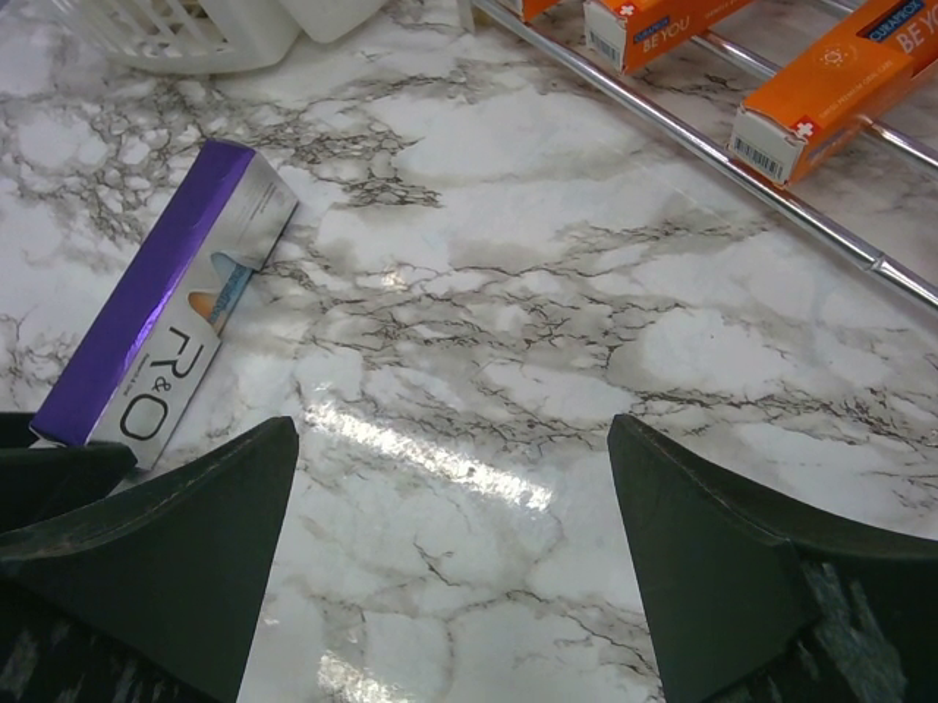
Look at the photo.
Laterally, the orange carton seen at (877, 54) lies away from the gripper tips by eighteen centimetres right.
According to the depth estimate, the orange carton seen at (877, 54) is twenty-four centimetres from the camera.
